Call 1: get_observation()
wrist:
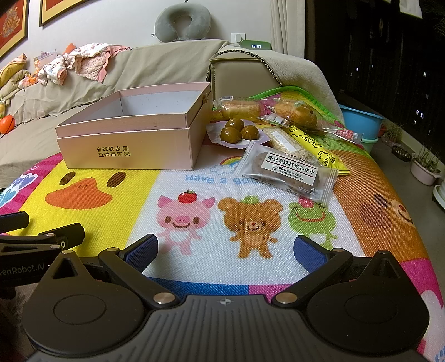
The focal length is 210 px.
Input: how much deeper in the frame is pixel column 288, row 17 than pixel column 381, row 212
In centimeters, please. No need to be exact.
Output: 41
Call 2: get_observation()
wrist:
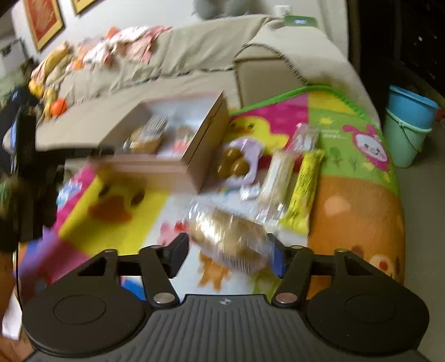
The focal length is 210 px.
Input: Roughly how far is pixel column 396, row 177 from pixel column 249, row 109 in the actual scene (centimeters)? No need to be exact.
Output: 32
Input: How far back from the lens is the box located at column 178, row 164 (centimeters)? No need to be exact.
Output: 24
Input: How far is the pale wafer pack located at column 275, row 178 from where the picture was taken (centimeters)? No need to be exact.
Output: 25
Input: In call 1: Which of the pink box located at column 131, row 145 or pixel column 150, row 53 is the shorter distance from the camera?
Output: pink box located at column 131, row 145
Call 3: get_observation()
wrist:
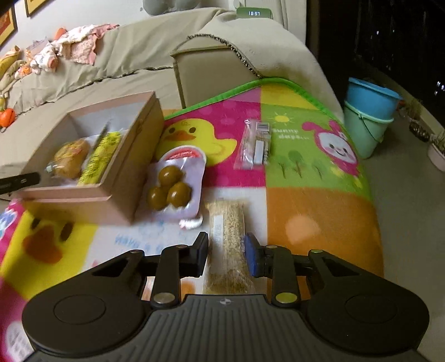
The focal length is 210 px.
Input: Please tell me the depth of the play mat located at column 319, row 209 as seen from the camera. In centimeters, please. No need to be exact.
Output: 20
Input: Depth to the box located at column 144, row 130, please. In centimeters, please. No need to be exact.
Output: 25
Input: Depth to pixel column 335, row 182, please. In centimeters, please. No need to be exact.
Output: 23
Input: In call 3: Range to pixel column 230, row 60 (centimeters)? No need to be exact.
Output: 30
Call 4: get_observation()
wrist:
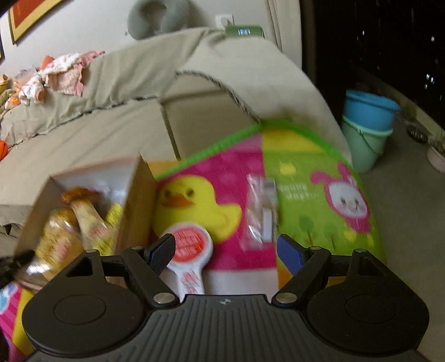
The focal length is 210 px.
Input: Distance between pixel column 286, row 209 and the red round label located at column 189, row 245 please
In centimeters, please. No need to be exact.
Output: 13
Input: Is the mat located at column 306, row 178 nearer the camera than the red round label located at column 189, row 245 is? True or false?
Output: false
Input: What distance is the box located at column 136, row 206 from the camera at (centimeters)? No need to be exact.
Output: 23
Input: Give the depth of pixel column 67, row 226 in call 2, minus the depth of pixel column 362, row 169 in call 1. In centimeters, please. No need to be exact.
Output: 5
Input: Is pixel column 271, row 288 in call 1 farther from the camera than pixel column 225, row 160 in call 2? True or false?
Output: false
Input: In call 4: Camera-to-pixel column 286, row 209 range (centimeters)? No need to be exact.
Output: 25
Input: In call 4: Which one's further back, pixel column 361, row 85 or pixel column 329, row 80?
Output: pixel column 361, row 85
